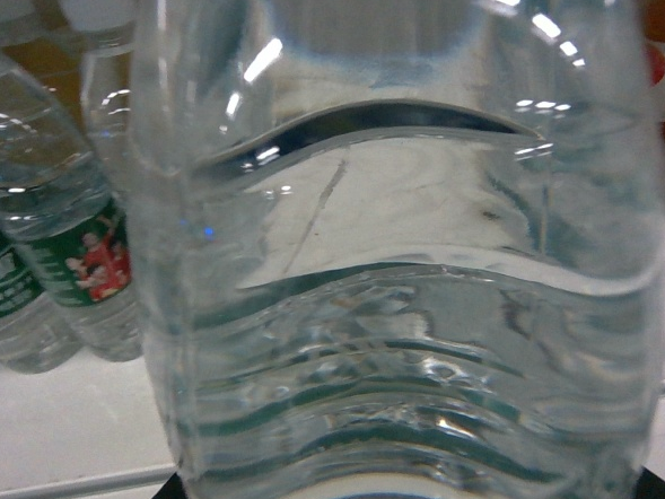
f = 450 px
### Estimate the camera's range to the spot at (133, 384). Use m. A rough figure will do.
About 0.31 m

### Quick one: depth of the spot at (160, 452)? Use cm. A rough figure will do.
About 27 cm

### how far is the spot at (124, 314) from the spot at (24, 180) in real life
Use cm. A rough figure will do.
About 10 cm

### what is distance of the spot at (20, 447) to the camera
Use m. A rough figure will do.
About 0.28 m

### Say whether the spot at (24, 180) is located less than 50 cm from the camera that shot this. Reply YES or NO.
YES

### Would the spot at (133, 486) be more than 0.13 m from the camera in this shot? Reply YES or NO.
YES

